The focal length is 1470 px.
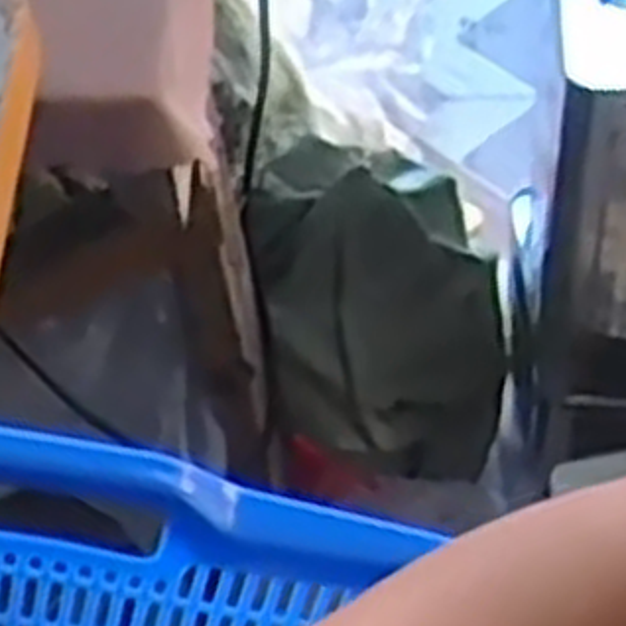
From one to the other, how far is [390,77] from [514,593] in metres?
1.187

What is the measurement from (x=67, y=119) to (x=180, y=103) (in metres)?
0.054

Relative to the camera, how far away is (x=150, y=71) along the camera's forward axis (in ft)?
2.429

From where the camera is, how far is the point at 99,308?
976 millimetres

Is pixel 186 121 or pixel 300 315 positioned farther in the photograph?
pixel 300 315

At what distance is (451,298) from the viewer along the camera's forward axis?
1136 mm

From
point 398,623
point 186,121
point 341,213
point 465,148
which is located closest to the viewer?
point 398,623

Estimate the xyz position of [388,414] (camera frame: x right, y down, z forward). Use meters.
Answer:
(0.058, 0.077, 1.113)

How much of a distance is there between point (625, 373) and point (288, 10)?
1.942 feet

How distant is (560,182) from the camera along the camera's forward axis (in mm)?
1115

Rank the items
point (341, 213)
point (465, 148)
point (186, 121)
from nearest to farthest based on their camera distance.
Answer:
1. point (186, 121)
2. point (341, 213)
3. point (465, 148)

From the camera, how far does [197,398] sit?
101.8cm

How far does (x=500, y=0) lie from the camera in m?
1.756

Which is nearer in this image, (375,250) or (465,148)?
(375,250)

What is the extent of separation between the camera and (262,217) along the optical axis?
3.419 feet

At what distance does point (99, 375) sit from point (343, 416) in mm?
206

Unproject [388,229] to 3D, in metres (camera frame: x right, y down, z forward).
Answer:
(0.054, -0.059, 1.061)

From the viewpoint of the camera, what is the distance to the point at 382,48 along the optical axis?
1.512m

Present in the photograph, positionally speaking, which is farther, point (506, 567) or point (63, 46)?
point (63, 46)

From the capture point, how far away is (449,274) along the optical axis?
3.693 ft

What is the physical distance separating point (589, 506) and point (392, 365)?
0.693m

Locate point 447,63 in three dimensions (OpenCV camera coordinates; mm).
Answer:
(148, -272, 1643)
